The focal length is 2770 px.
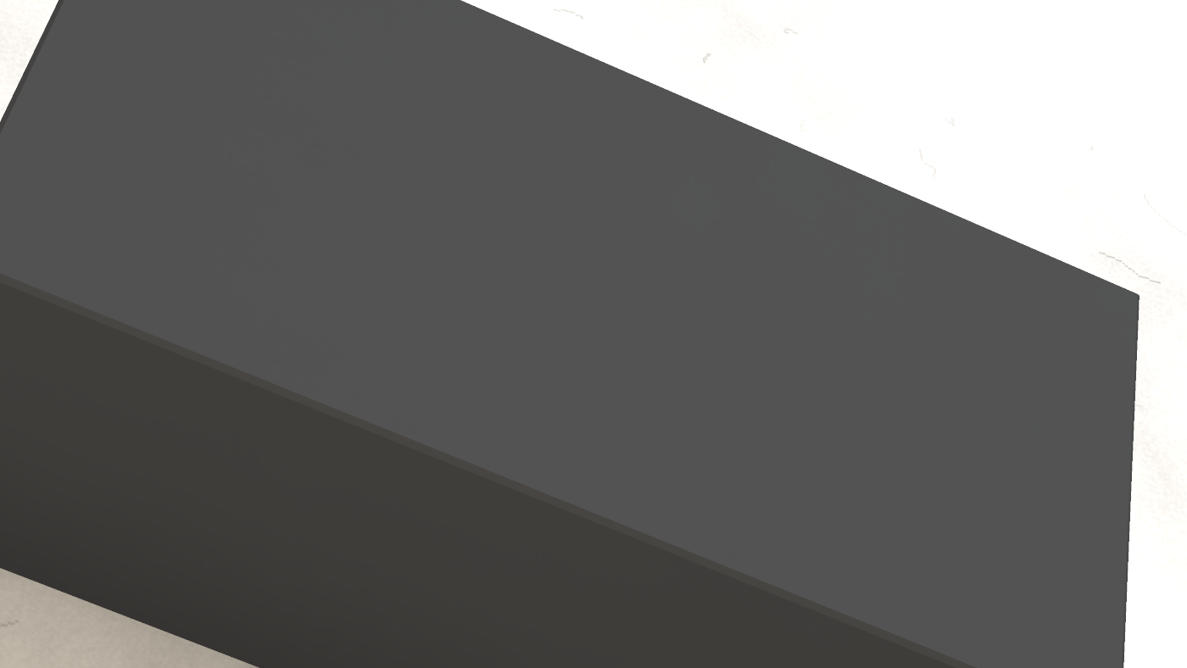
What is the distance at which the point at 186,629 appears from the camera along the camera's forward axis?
16.56 inches

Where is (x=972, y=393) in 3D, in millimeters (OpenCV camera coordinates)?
(59, 9, 432)

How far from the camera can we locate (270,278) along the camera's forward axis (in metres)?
0.39

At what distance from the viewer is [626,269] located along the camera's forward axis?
0.42m

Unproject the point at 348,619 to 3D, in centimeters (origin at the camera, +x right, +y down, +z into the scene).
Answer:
(-3.6, 4.3, 41.2)

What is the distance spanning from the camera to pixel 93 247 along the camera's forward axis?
381mm

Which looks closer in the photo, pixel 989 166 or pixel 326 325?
pixel 326 325

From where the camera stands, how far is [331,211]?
1.321ft

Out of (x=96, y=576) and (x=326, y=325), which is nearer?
(x=326, y=325)

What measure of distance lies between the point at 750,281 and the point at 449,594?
0.227 feet

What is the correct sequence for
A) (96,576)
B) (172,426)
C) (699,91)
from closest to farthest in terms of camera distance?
(172,426), (96,576), (699,91)

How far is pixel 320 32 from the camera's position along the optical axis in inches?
16.73

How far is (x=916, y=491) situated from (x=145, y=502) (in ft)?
0.37

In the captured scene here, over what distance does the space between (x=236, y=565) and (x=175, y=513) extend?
13mm

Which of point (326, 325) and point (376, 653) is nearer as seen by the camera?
point (326, 325)

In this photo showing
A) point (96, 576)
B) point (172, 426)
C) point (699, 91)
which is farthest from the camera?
point (699, 91)

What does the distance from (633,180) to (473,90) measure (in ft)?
0.09

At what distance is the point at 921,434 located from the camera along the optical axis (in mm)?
422

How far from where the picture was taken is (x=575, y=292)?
1.351 ft

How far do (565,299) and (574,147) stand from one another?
32mm

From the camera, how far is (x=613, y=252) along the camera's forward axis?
420 millimetres

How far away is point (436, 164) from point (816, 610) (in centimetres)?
8.9

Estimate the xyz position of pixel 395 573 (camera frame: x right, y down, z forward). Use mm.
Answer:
(-29, 35, 402)
